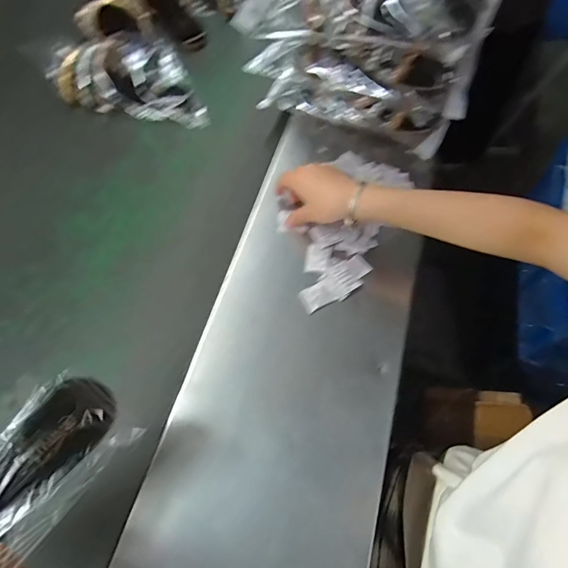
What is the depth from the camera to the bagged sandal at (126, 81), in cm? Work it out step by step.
Opposite edges: (20, 51), (190, 77)
Actual span across the line of sight ≈ 29.1 cm
Span in the image = √((190 − 20)² + (77 − 51)²) = 172 px
Focal length ≈ 370 px
Depth = focal length × actual span ÷ span in the image = 370 × 29.1 ÷ 172 = 62.6 cm
